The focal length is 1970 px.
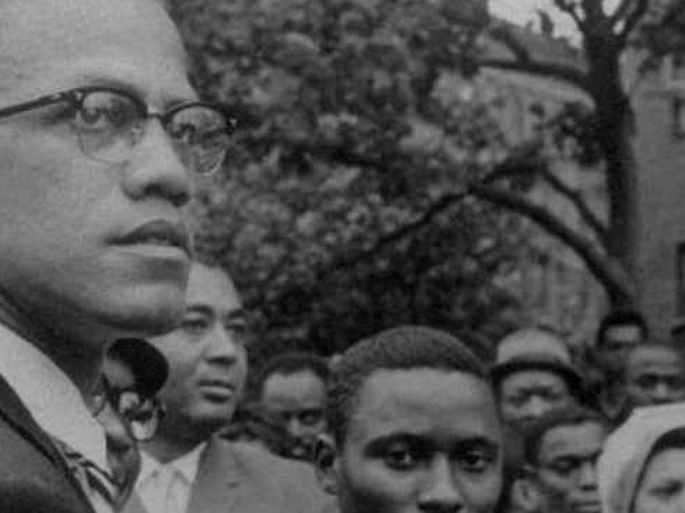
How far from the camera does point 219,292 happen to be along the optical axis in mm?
6131

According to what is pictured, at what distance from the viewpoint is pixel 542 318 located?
69.8 ft

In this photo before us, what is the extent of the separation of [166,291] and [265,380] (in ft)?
21.4

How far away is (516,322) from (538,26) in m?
6.90

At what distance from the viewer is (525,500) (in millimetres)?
7464

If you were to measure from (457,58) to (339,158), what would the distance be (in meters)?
1.39

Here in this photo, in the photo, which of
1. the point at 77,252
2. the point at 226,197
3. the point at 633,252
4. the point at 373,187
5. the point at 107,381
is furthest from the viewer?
the point at 226,197

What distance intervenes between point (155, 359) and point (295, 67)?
745 cm

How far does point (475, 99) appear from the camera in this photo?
51.2ft

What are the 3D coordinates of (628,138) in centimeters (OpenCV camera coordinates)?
(170, -70, 1166)

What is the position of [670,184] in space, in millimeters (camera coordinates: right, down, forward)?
(3406, -746, 20417)

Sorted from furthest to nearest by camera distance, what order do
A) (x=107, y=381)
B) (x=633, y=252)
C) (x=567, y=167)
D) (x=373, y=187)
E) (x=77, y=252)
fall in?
(x=567, y=167) > (x=373, y=187) > (x=633, y=252) > (x=107, y=381) > (x=77, y=252)

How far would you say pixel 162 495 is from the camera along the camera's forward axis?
18.4ft

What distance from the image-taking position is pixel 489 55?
43.1 feet

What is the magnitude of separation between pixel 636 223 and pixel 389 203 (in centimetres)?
304

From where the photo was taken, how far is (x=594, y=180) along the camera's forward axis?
22142 millimetres

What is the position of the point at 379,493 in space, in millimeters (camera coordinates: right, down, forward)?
(76, 489, 4046)

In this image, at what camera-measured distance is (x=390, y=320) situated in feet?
52.4

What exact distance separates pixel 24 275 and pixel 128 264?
0.11 m

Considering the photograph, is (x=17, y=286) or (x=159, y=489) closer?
(x=17, y=286)

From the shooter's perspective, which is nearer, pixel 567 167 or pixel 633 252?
pixel 633 252

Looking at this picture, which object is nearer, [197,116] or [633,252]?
[197,116]

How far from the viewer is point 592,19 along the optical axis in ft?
37.2
